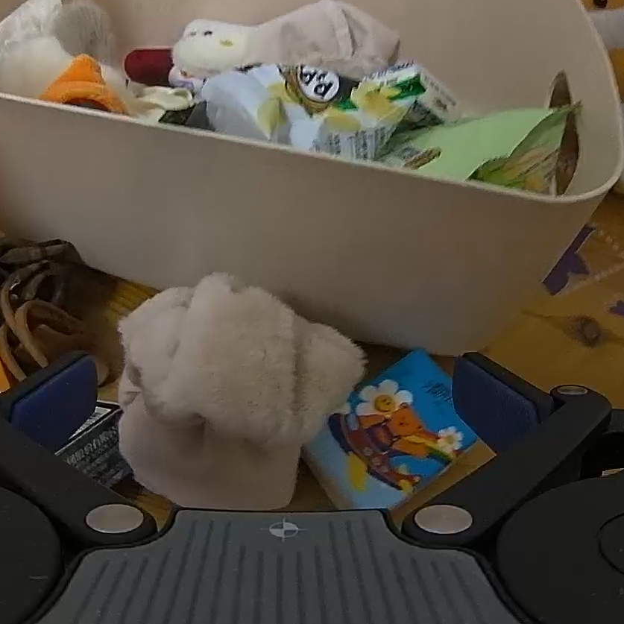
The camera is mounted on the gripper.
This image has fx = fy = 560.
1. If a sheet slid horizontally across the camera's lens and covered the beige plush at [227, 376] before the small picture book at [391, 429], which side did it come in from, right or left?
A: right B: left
B: left
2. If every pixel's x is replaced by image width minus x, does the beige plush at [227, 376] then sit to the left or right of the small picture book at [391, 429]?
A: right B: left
A: right
